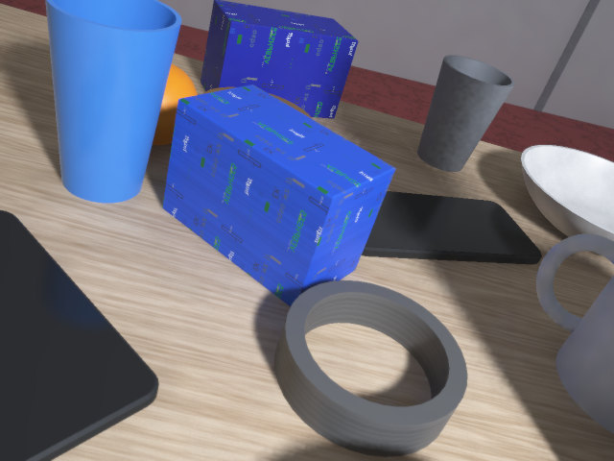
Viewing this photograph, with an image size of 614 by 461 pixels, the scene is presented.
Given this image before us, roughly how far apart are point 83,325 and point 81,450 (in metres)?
0.06

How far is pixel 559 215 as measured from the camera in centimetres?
46.3

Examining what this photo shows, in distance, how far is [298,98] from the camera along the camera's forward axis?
0.54m

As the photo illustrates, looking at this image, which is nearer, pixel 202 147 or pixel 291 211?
pixel 291 211

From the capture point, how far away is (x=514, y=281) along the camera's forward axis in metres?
0.42

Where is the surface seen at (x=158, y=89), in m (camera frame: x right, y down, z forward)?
(-0.086, -0.082, 0.338)

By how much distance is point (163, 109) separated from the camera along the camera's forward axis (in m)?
0.41

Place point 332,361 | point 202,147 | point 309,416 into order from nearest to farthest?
point 309,416
point 332,361
point 202,147

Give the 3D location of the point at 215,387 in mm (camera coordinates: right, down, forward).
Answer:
(-43, 74, 275)

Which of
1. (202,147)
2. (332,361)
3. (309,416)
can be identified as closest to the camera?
(309,416)

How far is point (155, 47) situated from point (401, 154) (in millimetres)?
290

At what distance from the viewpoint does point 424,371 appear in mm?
320

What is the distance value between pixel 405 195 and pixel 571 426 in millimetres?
210

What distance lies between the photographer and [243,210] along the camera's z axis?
332 millimetres

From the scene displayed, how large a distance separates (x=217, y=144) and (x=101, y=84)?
0.07 metres

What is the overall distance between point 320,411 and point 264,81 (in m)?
0.34

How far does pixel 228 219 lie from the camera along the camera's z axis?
34.2cm

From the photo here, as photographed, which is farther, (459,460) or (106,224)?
(106,224)

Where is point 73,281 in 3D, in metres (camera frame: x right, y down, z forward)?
(-0.119, 0.026, 0.296)

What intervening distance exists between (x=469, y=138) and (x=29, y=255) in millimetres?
374

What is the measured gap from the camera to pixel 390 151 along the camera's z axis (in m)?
0.55

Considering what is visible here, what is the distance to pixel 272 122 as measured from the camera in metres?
0.34

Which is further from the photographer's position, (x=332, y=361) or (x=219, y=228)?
(x=219, y=228)
